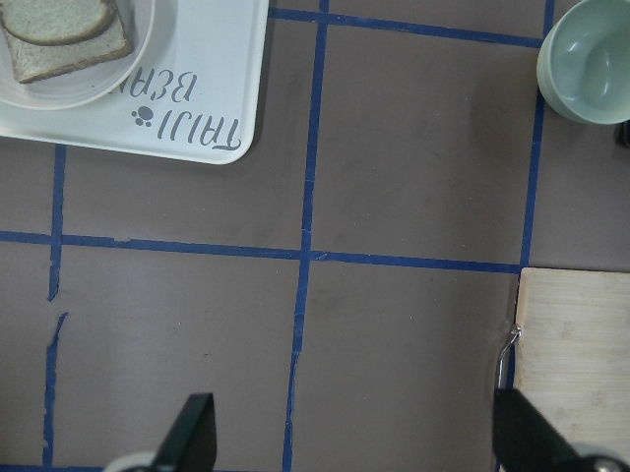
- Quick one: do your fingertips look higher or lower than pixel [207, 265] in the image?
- The fingertips are lower in the image.
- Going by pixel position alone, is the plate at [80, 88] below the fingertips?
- No.
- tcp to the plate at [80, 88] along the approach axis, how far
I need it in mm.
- About 296 mm along the axis.
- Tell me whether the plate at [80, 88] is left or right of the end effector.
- Left!
